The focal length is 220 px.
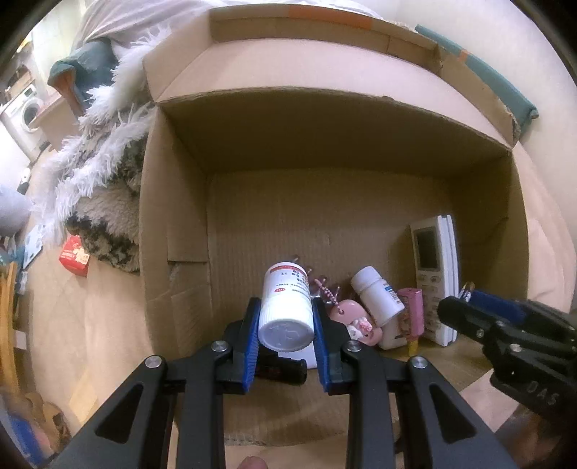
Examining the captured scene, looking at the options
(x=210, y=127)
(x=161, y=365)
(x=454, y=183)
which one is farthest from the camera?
(x=454, y=183)

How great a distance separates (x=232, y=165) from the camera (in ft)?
0.568

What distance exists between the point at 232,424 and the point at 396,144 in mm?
220

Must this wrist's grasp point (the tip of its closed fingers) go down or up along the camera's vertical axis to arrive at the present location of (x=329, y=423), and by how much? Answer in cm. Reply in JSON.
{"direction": "down", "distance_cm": 6.7}

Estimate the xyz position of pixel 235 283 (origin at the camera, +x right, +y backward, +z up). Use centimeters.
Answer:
(-4.3, -18.3, -3.2)

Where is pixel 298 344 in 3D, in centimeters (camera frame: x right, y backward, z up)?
(0.5, -9.7, -4.6)

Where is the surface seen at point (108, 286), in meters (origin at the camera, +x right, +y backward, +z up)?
(-0.202, -0.188, -0.046)

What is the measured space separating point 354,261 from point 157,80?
0.202 m

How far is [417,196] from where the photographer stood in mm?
203

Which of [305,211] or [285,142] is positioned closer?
[285,142]

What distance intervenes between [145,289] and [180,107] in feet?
0.299

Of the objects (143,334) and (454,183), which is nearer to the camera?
(143,334)

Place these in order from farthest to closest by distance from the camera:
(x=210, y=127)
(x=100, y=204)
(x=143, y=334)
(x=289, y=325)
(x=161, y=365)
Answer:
(x=143, y=334)
(x=100, y=204)
(x=210, y=127)
(x=289, y=325)
(x=161, y=365)

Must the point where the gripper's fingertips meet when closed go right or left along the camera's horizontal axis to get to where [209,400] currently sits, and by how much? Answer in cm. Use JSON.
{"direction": "left", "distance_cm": 2.2}

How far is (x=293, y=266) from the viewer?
12.8 cm

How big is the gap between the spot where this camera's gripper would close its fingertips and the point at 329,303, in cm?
5.7

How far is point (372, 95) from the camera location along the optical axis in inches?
3.66

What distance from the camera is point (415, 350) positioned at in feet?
0.517

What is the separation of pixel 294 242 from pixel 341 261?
0.146 ft

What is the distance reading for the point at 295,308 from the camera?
0.315 ft

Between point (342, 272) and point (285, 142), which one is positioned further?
point (342, 272)

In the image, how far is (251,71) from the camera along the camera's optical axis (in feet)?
0.325

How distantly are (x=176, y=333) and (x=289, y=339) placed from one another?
6.2 centimetres

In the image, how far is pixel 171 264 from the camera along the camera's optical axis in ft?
0.359

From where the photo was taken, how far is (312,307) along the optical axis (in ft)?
0.359

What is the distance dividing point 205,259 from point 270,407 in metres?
0.123

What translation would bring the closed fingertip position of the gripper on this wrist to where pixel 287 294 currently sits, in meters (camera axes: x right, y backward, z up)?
(0.001, 0.027, 0.011)
